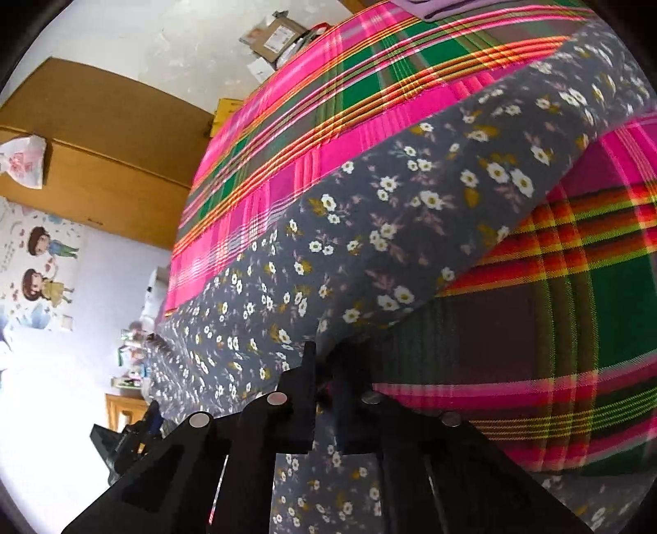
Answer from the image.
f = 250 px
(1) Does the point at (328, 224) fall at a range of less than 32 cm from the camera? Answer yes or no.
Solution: Yes
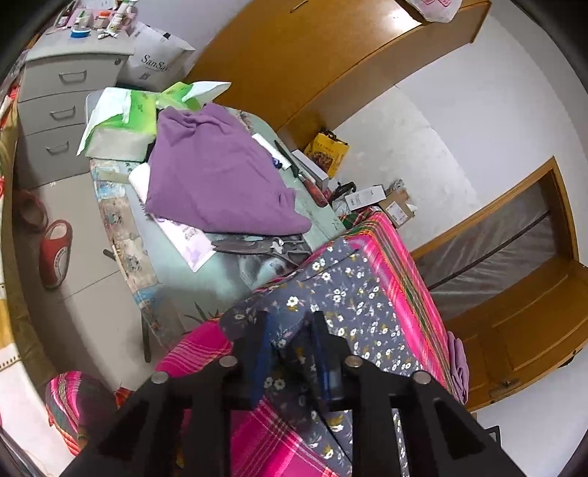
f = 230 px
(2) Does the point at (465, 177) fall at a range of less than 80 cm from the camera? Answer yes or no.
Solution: No
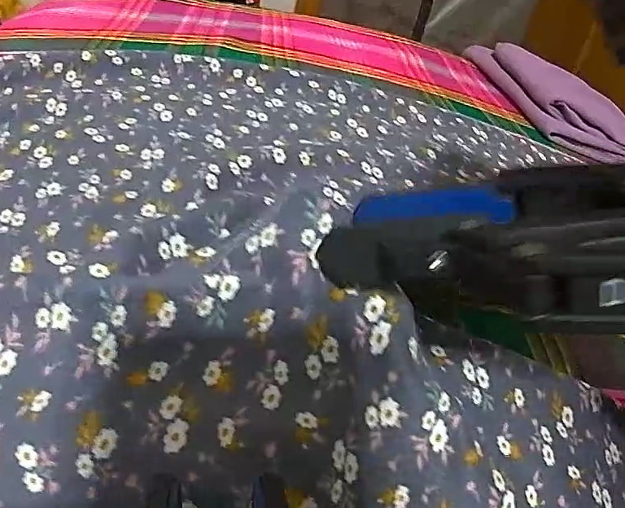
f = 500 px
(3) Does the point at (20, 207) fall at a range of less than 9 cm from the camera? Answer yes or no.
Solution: No
